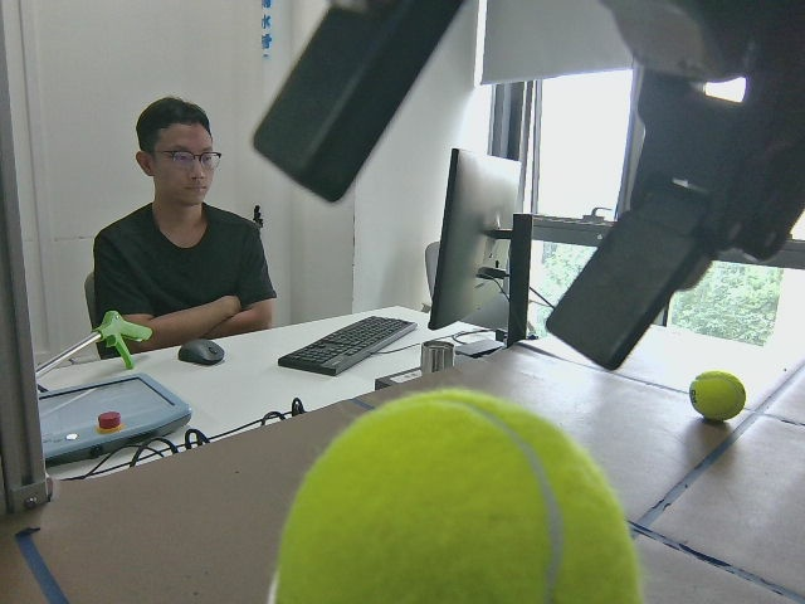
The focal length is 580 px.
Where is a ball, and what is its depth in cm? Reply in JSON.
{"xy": [450, 496], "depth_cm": 10.3}
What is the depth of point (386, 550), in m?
0.101
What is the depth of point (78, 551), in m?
0.461
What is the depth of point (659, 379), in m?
0.939
